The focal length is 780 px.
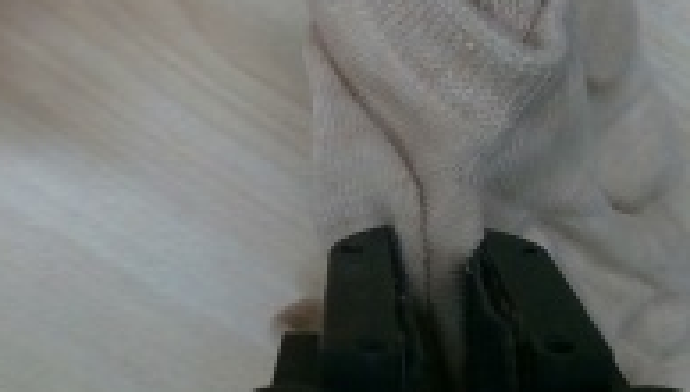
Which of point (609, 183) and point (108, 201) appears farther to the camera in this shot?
point (108, 201)

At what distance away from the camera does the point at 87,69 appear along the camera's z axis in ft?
0.509

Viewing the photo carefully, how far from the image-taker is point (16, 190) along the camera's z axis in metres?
0.160

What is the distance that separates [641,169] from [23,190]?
0.400ft

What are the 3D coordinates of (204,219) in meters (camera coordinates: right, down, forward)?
(-0.029, 0.005, 0.159)

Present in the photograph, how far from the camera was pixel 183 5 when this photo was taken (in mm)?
153

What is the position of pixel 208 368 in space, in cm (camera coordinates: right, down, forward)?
(-2.9, 3.7, 16.5)

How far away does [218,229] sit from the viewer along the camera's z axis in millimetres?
160

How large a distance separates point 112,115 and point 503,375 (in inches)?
4.17

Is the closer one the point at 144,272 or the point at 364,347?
the point at 364,347

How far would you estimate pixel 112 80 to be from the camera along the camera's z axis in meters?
0.155

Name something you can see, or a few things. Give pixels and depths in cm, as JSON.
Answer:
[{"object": "beige sock", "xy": [499, 87], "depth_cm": 9.0}]

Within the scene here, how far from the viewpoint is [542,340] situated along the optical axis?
7.5 centimetres

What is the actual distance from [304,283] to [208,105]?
4.1cm

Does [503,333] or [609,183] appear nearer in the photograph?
[503,333]

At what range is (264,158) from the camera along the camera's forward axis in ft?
0.515

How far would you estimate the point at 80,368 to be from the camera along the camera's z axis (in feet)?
0.543
